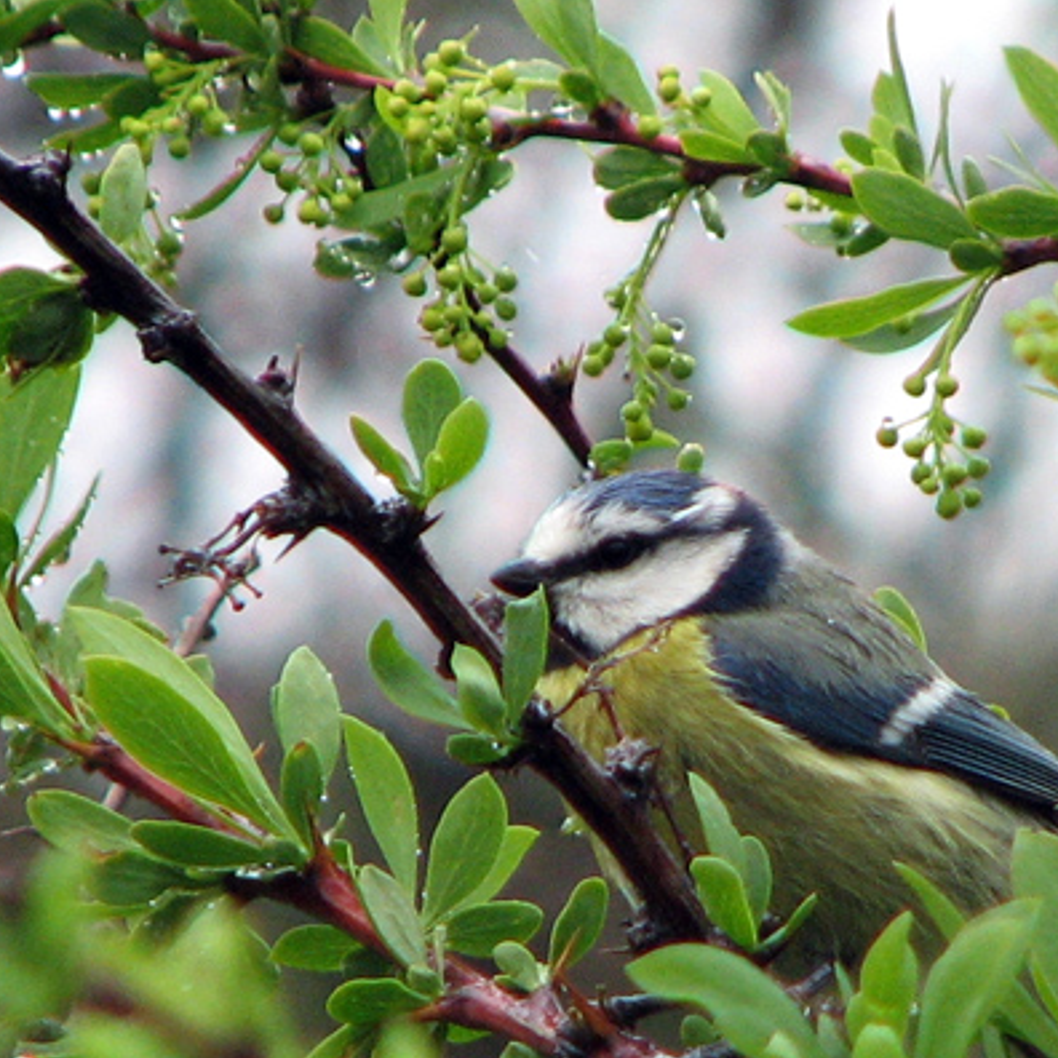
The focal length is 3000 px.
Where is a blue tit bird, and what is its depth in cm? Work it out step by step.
Location: (781, 703)
Edges: (546, 516), (1005, 885)
Span in pixels = sqrt((1005 - 546)**2 + (885 - 516)**2) = 589 px
True span ~ 7.4 cm
Distance from the camera = focal length * true span / span in pixels = 3000 * 7.4 / 589 = 37.7 cm
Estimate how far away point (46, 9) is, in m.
0.26
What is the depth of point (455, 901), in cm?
24.2
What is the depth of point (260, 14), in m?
0.26
